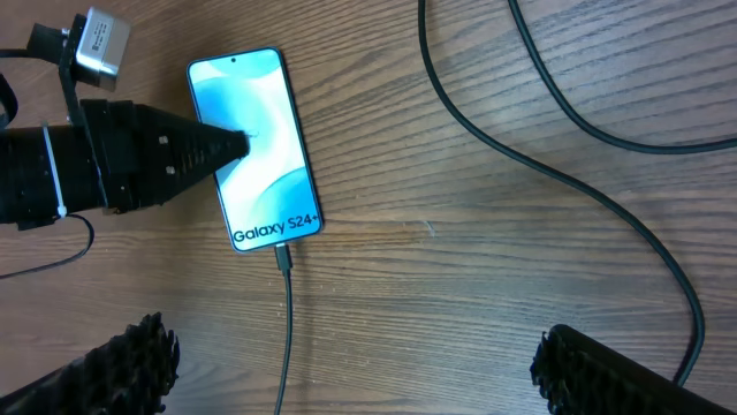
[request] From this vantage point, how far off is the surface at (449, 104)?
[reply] About 25.6 centimeters.
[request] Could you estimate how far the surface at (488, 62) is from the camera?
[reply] It's roughly 24.6 centimeters from the lens.
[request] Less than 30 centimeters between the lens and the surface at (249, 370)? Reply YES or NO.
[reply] NO.
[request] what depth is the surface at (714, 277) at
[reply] About 21.4 centimeters.
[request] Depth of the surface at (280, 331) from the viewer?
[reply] Somewhere near 36.8 centimeters.
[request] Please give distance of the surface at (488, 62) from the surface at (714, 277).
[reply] ~18.4 centimeters
